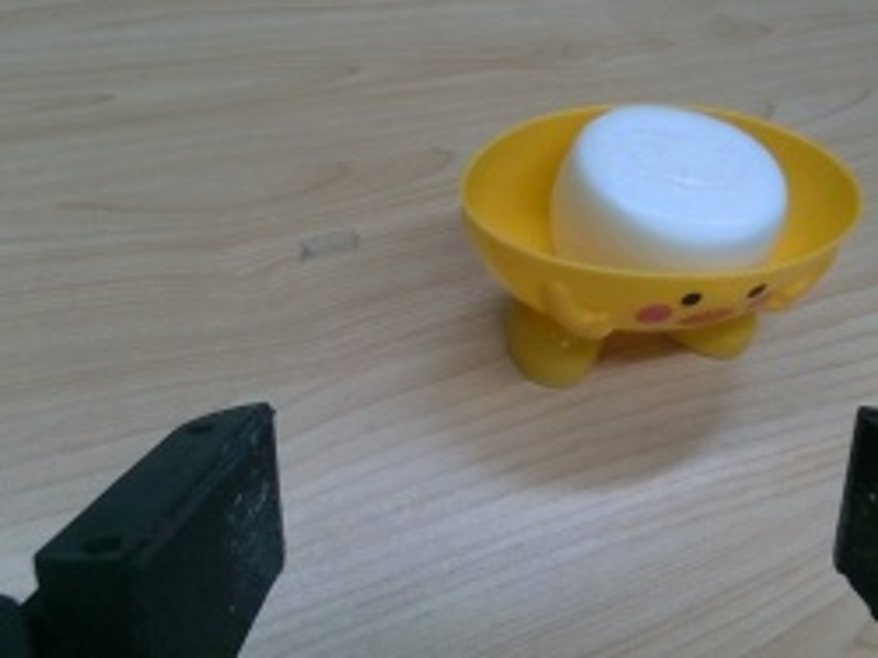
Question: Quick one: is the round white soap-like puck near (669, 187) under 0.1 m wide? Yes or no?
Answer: yes

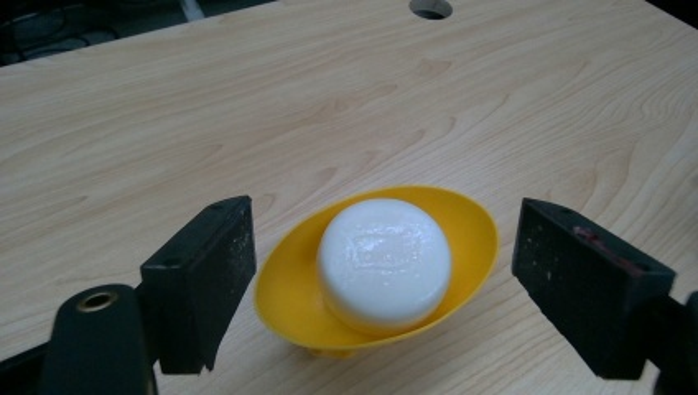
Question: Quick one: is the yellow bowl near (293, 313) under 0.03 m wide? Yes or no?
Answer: no

